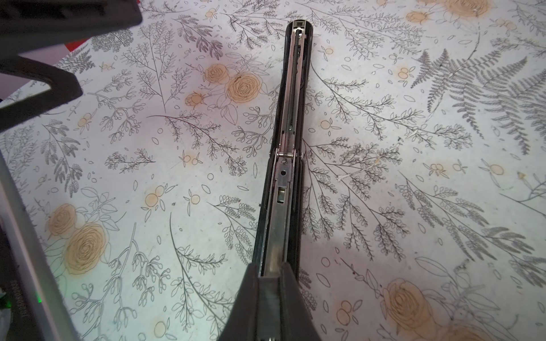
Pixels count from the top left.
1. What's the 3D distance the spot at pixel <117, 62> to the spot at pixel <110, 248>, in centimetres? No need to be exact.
~22 centimetres
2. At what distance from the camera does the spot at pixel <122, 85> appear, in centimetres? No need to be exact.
~23 centimetres
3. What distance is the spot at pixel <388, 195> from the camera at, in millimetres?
~153 millimetres
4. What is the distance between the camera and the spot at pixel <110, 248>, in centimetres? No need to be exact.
~16 centimetres
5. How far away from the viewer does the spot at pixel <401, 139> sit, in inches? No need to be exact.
~7 inches
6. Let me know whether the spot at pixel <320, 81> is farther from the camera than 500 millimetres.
no
